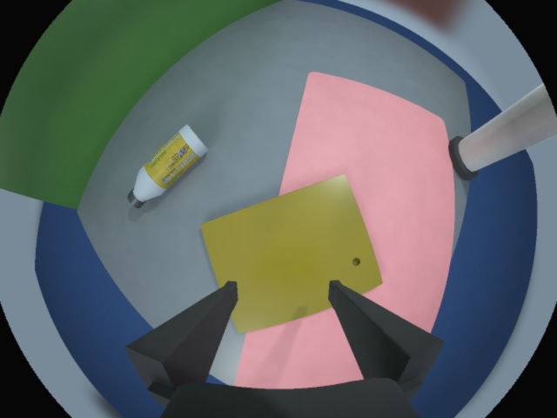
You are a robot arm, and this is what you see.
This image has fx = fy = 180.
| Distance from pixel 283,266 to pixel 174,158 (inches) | 8 |
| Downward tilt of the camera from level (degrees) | 80 |
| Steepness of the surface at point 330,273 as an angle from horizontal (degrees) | 0 |
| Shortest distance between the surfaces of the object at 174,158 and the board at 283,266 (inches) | 3 |
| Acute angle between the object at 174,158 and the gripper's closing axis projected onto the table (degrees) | 40 |
